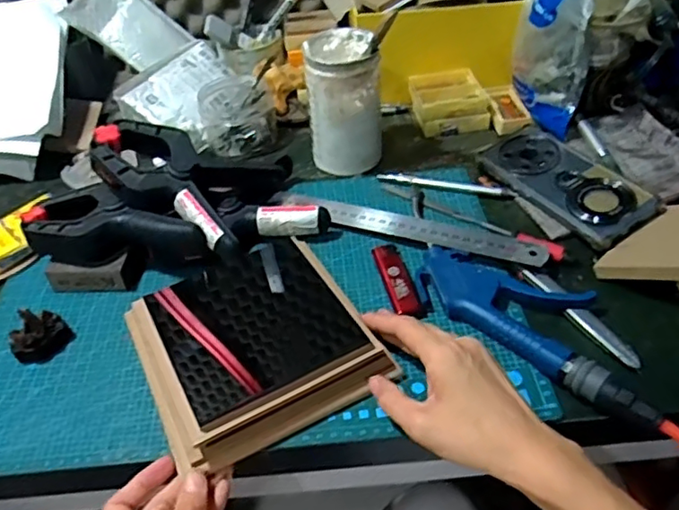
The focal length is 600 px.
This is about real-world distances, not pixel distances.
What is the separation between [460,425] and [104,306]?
321 mm

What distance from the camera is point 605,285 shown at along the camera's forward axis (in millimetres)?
504

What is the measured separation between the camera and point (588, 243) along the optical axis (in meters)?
0.53

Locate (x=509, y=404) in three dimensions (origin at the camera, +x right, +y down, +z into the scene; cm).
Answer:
(10.7, 9.4, 38.0)

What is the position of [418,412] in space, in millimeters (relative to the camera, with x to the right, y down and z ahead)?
(51, 101, 385)

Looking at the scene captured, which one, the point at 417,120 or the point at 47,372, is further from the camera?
the point at 417,120

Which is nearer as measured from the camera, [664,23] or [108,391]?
[108,391]

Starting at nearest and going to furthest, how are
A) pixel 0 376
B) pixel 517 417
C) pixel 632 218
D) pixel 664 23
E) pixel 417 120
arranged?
pixel 517 417
pixel 0 376
pixel 632 218
pixel 664 23
pixel 417 120

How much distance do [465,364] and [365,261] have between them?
177 mm

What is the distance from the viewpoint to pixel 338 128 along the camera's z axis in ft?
1.97

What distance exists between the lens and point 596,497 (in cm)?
34.5

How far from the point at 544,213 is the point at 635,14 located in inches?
9.71

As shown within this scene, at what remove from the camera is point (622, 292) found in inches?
19.51

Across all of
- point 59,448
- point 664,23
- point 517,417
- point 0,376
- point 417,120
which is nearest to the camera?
point 517,417

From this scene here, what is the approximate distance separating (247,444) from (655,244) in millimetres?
362

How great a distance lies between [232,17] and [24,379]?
0.53 m

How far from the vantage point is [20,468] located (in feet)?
1.36

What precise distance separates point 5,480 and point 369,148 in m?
0.43

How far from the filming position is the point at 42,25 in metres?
0.71

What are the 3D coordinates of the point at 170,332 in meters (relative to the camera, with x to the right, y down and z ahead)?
(-0.375, 0.172, 1.330)

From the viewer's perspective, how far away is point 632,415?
402 mm

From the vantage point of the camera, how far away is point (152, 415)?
436 millimetres

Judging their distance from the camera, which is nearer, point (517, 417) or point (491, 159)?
point (517, 417)
